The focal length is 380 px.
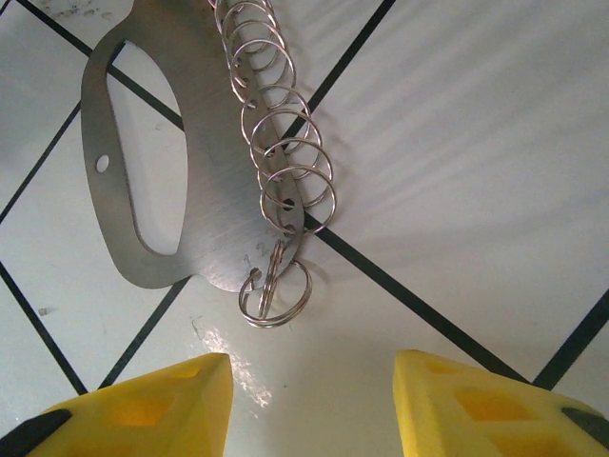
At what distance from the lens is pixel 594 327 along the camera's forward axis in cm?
8.9

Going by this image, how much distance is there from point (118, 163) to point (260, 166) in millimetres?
66

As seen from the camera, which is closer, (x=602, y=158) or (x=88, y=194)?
(x=602, y=158)

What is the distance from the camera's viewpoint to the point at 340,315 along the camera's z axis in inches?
4.32

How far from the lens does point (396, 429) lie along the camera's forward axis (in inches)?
3.89

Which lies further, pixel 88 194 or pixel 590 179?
pixel 88 194

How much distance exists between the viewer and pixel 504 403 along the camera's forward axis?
0.069 meters

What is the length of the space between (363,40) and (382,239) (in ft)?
0.223

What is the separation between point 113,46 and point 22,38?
6.8cm

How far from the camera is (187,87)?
14.8cm

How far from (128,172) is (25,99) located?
0.282 ft

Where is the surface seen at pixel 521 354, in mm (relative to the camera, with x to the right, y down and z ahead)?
(54, 30, 92)

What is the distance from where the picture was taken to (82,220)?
0.504ft

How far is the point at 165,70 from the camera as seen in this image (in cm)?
15.4

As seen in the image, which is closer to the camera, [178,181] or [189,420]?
[189,420]

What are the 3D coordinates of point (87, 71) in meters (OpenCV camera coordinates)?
(-0.100, -0.074, 0.171)

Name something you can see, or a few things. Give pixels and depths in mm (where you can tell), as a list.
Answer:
- small split ring (276, 290)
- tiled floor (495, 143): 104 mm
- keyring (301, 302)

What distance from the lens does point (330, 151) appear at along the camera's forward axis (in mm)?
121
